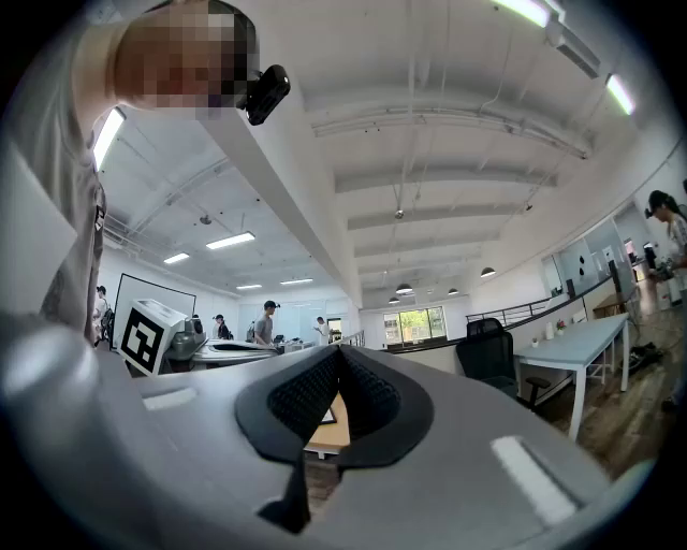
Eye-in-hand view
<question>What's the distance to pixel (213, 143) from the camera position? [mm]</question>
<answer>~1509 mm</answer>
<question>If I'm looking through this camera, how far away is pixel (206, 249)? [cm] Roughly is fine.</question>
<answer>~455 cm</answer>
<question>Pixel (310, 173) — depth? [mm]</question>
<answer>~1640 mm</answer>
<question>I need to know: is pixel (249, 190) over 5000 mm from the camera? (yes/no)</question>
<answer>No</answer>
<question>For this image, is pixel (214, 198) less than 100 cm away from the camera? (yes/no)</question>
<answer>No</answer>
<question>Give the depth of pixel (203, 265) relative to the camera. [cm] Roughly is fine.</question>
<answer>~531 cm</answer>
